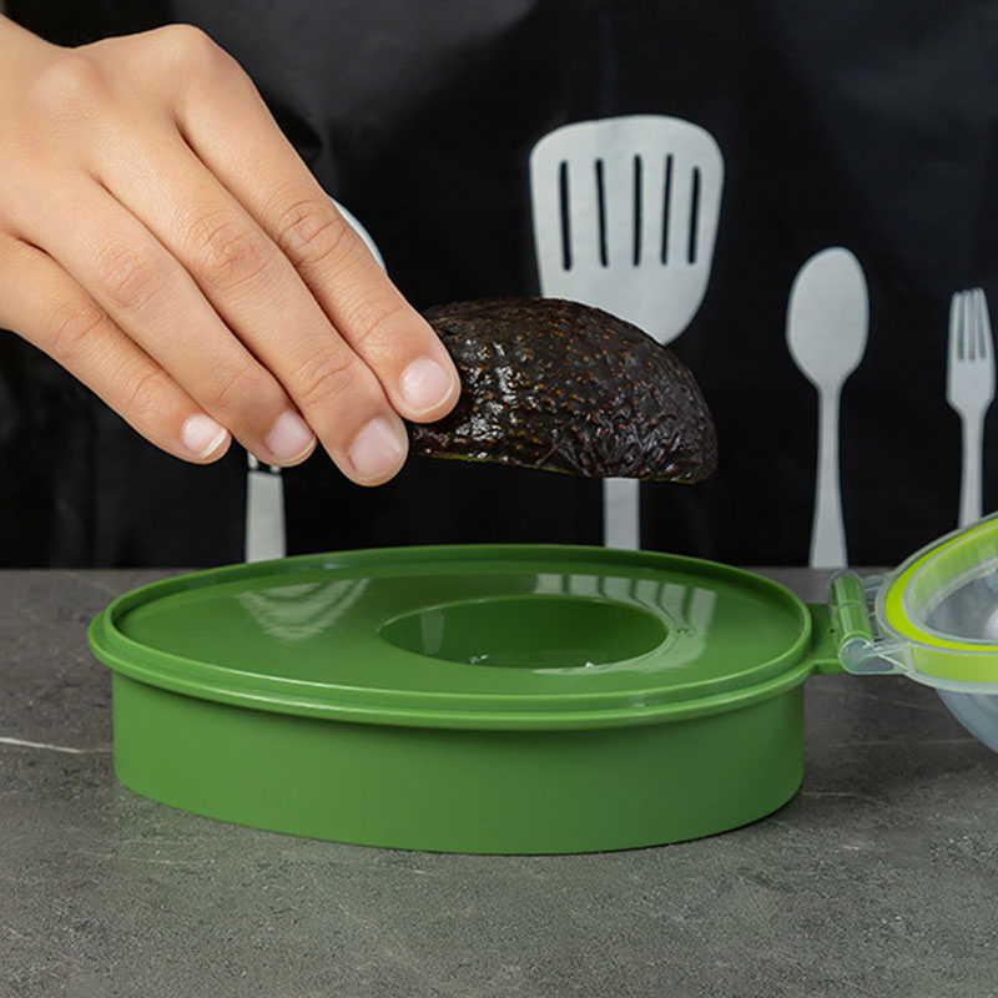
The camera sees the avocado half at a depth of 44.3 centimetres.
The camera is separated from the green plastic container located at (464, 695) by 41.2 centimetres.
Measured in 3D, the distance from the avocado half located at (566, 393) to the green plastic container located at (464, 695) is 6.9 centimetres.
Seen from the camera, the spot at (958, 13) lies at a depth of 63.3 centimetres.
From where the picture was taken, the spot at (766, 449) is about 66.0 centimetres away.
In camera coordinates, the spot at (731, 600) has a depth of 49.1 centimetres.
Relative to the camera, the spot at (936, 584) sits at a depth of 46.4 centimetres.
